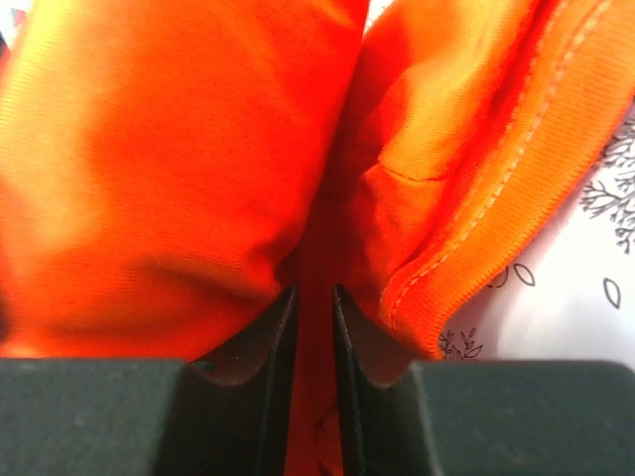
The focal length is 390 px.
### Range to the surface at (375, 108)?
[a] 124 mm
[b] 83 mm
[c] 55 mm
a

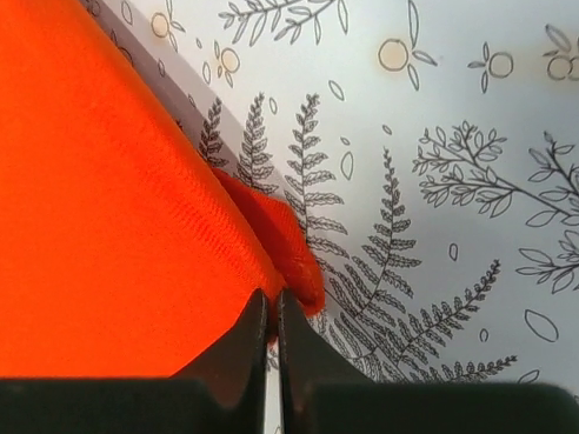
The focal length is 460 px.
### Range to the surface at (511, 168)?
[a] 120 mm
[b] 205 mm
a

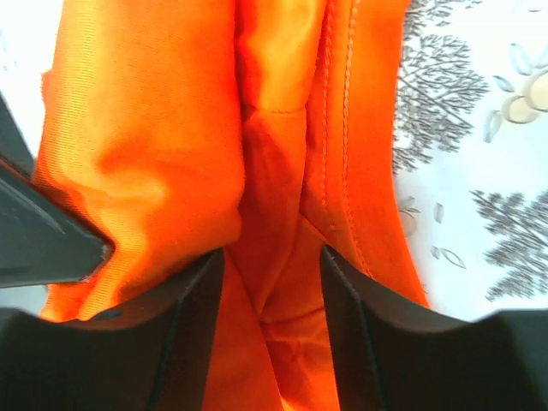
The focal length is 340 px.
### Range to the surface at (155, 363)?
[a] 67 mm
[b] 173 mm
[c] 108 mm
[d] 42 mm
a

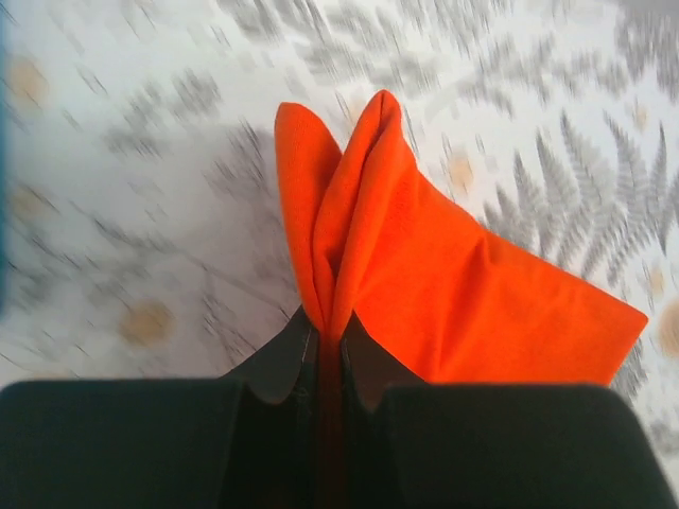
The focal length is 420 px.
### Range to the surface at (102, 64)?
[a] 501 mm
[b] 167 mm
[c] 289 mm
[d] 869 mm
b

